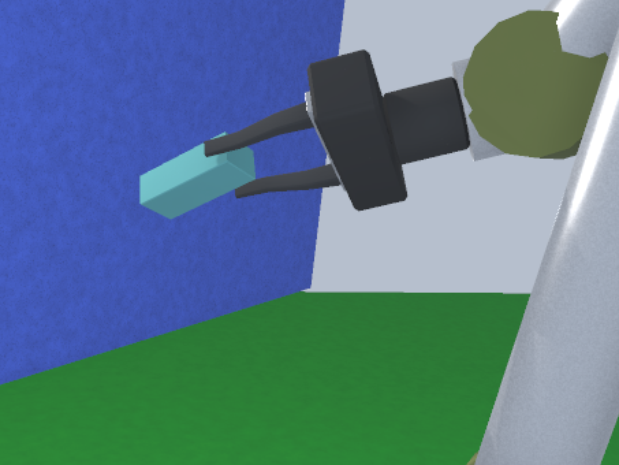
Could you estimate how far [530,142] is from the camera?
0.560 meters

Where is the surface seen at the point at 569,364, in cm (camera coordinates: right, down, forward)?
(17.4, 8.8, 49.5)

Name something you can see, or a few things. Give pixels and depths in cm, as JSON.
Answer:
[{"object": "block", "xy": [196, 179], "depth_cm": 63.9}]

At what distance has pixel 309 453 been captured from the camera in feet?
9.377

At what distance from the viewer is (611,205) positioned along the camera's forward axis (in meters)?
0.475

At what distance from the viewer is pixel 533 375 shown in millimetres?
510

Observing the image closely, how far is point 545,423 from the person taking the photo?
1.657 ft

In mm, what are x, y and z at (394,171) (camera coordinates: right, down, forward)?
(72, -52, 635)

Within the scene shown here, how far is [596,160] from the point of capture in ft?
1.588

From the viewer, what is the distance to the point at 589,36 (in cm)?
52.9

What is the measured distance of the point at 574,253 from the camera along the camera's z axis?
491mm
